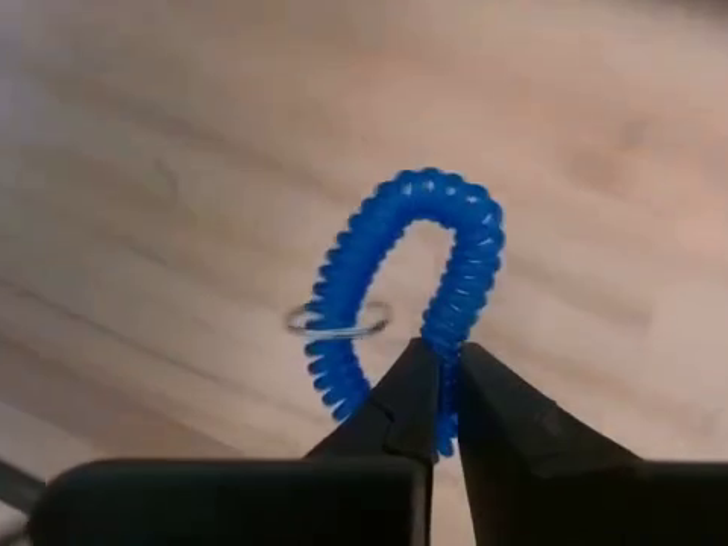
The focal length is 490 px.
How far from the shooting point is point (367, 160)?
0.204m

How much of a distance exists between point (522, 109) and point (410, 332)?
0.099 metres

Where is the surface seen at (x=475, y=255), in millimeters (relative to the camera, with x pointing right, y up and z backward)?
(24, 4, -106)

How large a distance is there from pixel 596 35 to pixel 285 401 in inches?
7.60

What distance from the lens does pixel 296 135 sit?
0.211m

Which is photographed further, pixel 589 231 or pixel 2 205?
pixel 2 205

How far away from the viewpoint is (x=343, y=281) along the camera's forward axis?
0.373 ft

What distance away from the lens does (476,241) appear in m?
0.106

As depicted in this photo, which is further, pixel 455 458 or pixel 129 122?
pixel 129 122

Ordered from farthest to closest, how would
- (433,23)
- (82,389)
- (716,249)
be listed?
(82,389), (433,23), (716,249)

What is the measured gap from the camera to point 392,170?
0.201m

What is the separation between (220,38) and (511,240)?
0.504ft

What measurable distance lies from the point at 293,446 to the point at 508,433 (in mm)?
156

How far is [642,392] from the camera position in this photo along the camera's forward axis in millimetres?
175

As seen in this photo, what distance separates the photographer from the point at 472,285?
106 mm

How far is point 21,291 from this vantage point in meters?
0.236

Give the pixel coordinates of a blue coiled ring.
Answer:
(410, 288)

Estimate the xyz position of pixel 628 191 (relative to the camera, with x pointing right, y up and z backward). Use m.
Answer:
(0.102, 0.031, -0.180)
